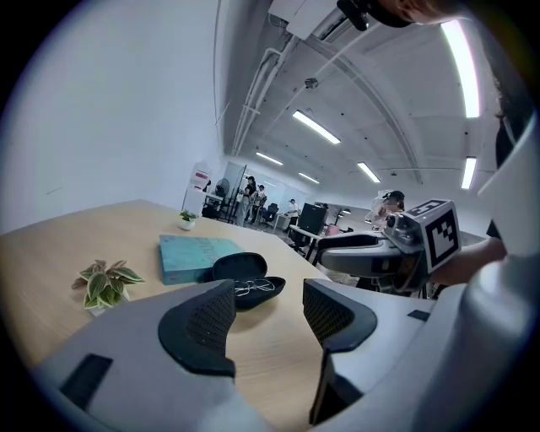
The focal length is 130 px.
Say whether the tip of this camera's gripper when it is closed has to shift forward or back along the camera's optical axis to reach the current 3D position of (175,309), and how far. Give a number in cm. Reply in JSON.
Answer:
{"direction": "back", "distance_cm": 6.7}

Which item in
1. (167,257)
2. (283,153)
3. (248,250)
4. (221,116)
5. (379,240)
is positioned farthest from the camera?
(283,153)

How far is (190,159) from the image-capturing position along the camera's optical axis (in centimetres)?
152.7

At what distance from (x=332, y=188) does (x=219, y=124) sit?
16.426ft

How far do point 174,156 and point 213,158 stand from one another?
7.920 ft

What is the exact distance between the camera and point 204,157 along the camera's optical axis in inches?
88.43

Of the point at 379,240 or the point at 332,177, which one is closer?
the point at 379,240

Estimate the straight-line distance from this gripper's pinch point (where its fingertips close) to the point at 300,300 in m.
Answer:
0.266

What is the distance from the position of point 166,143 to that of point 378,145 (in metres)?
4.686

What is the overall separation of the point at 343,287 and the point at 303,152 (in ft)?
19.225

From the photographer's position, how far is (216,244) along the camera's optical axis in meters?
0.394

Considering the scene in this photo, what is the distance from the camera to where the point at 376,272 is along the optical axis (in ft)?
0.389

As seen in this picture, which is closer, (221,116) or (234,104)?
(221,116)

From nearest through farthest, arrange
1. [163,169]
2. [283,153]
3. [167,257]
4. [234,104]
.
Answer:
[167,257] → [163,169] → [234,104] → [283,153]

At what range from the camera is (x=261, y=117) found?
375.0 centimetres

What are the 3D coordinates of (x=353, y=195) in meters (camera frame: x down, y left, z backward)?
(-0.905, -3.606, -4.876)

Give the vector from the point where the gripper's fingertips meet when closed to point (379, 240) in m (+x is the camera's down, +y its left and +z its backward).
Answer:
(-0.018, -0.148, -0.038)

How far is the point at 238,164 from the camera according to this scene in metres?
5.315

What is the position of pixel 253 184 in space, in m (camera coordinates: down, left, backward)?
(-0.970, 0.504, -3.771)

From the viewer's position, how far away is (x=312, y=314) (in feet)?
0.242

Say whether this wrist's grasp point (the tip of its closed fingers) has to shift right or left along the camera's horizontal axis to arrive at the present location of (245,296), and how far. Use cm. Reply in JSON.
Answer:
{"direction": "left", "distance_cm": 5.9}

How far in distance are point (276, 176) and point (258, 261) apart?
17.810 ft

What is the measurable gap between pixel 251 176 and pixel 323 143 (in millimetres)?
2853

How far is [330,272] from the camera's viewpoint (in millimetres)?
2694

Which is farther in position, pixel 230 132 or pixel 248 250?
pixel 230 132

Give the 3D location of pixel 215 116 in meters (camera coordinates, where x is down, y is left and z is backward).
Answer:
(-1.743, 0.946, -1.771)

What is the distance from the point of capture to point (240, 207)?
3.859 m
